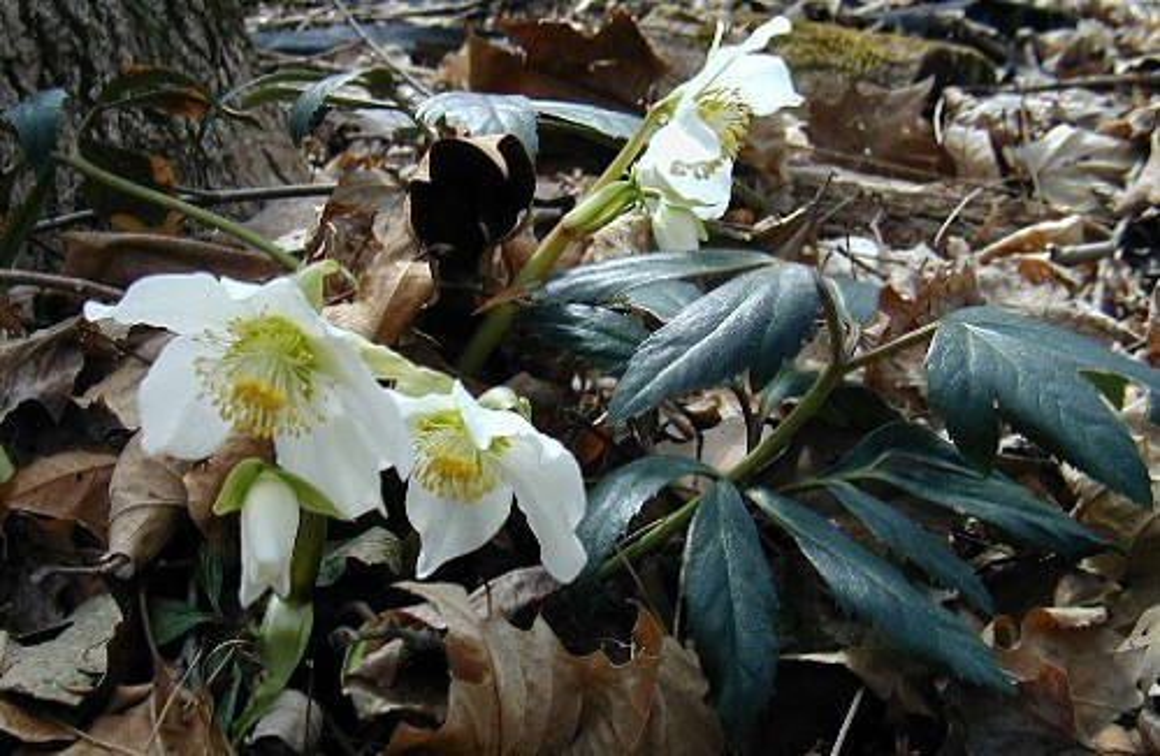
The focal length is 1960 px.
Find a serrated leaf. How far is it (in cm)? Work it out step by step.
Pixel: (961, 488)
Opposite edges: (857, 446), (1105, 546)
Apparent span = √((1105 - 857)² + (546 - 446)²) = 267 px
True span ≈ 7.2 cm
Distance from the camera = focal length × true span / apparent span = 1960 × 7.2 / 267 = 52.9 cm
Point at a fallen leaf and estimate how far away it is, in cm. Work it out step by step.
Pixel: (564, 63)
Opposite edges: (451, 63), (664, 66)
Apparent span = √((664 - 451)² + (66 - 63)²) = 213 px
True span ≈ 8.5 cm
Distance from the camera = focal length × true span / apparent span = 1960 × 8.5 / 213 = 78.2 cm
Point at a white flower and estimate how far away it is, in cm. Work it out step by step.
Pixel: (258, 381)
Opposite edges: (89, 302), (388, 460)
Apparent span = √((388 - 89)² + (460 - 302)²) = 338 px
True span ≈ 8.0 cm
Distance from the camera = focal length × true span / apparent span = 1960 × 8.0 / 338 = 46.4 cm
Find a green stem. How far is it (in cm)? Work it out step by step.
Pixel: (778, 432)
Opposite edges: (602, 576), (936, 323)
Apparent span = √((936 - 602)² + (576 - 323)²) = 419 px
True span ≈ 11.1 cm
Distance from the camera = focal length × true span / apparent span = 1960 × 11.1 / 419 = 51.9 cm
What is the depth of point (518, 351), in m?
0.594
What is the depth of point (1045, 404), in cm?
48.3
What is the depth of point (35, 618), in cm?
53.0
